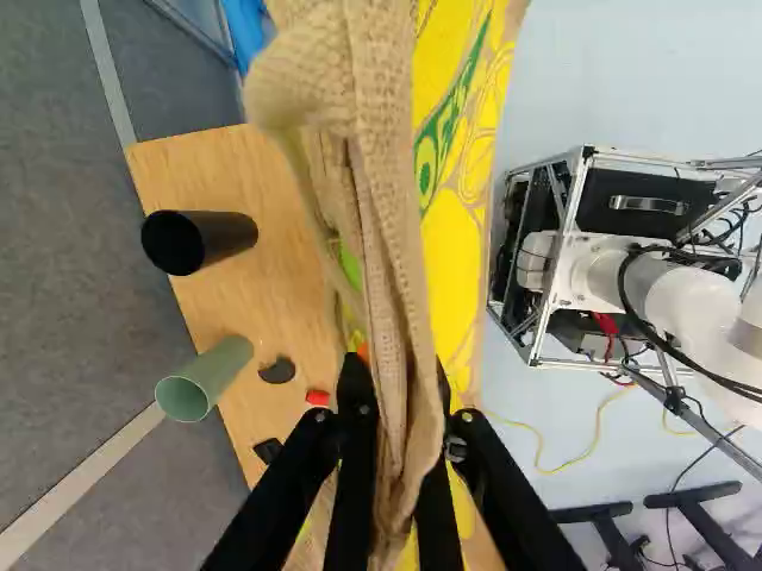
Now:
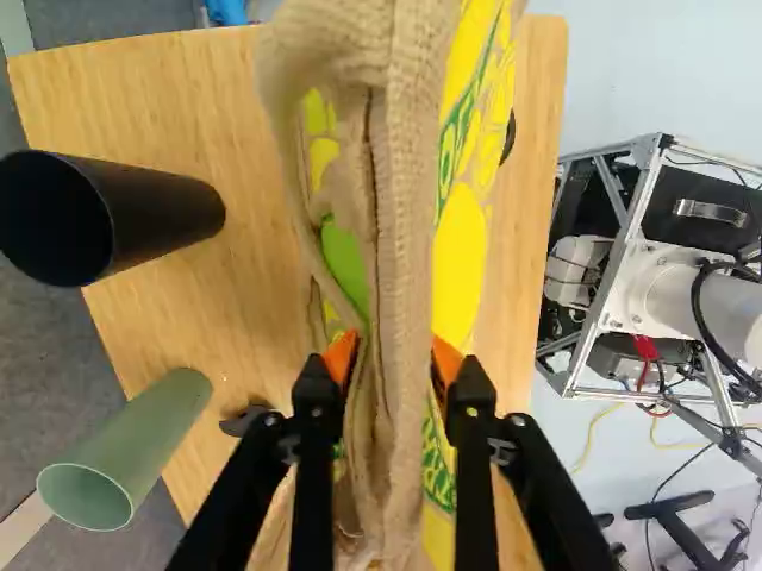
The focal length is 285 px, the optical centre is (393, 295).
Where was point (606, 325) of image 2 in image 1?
[556, 303]
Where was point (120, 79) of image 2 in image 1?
[194, 157]
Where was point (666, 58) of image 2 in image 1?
[636, 63]
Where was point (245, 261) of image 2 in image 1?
[271, 262]
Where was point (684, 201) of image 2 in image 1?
[618, 197]
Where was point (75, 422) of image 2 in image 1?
[168, 370]
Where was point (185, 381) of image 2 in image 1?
[235, 343]
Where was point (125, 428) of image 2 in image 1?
[204, 363]
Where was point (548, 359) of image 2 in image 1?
[522, 337]
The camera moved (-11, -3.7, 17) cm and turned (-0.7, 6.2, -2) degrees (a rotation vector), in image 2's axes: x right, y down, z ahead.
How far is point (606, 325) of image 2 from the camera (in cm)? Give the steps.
Same point in image 1: (556, 303)
Lens distortion: small
With the camera's turn undone = (556, 303) rotated by (0.7, -6.2, 2) degrees = (517, 304)
Disparity in x = 517 - 606 = -89 px
Pixels from centre = 517 - 393 = 124 px
Depth = (focal length × move right - pixels from centre × move ahead) / disparity = (285 × (-11) - 124 × 17) / (-89) = (-3135 - 2108) / (-89) = -5243 / (-89) = 58.9 cm
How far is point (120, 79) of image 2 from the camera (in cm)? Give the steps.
Same point in image 1: (194, 157)
Lens distortion: too large to triangulate
Depth by eye ≈ 28.8 cm
